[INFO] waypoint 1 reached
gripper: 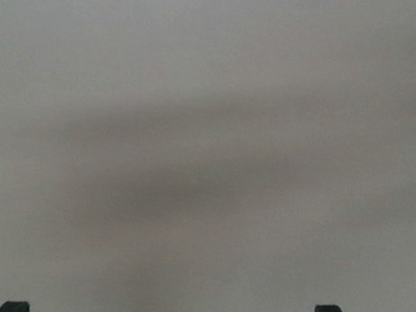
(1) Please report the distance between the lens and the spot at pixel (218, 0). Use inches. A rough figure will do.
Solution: About 21in
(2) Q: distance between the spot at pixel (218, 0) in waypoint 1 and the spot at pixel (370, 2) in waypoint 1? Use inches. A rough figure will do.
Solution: About 7in
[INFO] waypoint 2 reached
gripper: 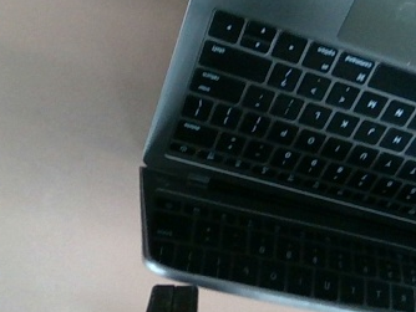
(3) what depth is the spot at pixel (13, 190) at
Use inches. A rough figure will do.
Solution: About 14in
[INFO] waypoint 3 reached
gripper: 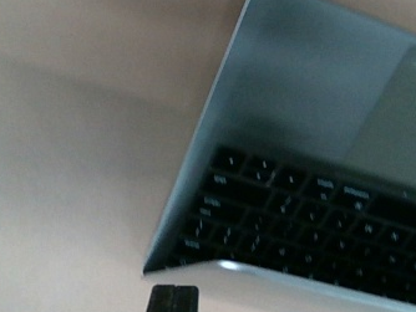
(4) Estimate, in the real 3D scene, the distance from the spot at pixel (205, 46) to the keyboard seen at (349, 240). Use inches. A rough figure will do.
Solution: About 6in
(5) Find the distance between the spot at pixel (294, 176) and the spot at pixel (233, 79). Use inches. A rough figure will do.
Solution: About 3in
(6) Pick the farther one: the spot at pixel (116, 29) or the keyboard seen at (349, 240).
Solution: The keyboard seen at (349, 240)
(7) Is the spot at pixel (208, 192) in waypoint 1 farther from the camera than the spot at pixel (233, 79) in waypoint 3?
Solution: Yes
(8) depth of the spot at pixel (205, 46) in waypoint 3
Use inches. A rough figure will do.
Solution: About 10in
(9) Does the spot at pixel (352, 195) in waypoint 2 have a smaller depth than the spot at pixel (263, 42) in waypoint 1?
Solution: Yes
